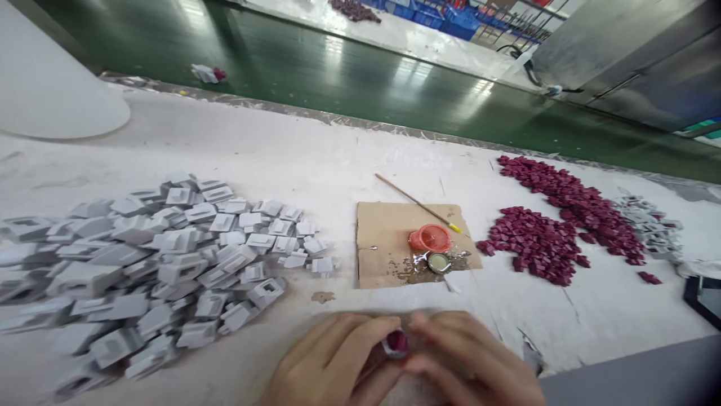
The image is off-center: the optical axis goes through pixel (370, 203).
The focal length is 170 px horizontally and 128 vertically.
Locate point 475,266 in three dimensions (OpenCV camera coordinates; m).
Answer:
(0.127, 0.101, 0.211)

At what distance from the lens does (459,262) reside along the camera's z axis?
0.683 feet

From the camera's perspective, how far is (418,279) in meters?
0.19

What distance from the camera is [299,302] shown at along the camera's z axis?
15.6cm

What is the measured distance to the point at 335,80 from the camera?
2961 millimetres

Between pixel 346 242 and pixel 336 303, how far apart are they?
7.3 cm

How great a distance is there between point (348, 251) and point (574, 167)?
1.852 ft

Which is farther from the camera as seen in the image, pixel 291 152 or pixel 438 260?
pixel 291 152

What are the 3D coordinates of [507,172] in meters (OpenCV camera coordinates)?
(0.250, -0.073, 0.318)

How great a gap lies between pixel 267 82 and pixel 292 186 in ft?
0.89

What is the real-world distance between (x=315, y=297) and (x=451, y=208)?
21.3cm

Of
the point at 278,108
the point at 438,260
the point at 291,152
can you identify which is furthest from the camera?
the point at 278,108

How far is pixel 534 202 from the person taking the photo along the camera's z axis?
0.31 m

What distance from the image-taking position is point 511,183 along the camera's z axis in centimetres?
32.1

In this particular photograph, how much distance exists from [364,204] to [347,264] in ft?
0.30

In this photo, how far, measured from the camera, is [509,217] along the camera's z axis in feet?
0.86

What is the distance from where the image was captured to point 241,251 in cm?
14.0

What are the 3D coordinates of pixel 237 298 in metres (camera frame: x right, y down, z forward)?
(-0.111, 0.105, 0.145)

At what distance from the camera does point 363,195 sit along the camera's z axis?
22.8 cm

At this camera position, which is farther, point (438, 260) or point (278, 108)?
point (278, 108)

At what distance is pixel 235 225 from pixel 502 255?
32.2cm

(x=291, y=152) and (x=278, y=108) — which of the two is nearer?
(x=291, y=152)

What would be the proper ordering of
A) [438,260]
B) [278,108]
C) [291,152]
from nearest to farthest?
[438,260] → [291,152] → [278,108]
